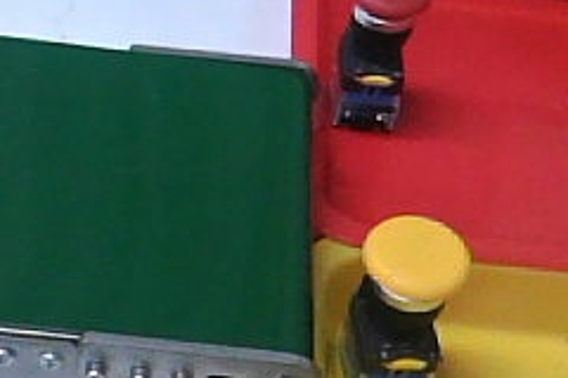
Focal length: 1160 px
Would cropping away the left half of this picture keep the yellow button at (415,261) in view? yes
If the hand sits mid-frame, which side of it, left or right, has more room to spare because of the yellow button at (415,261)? left
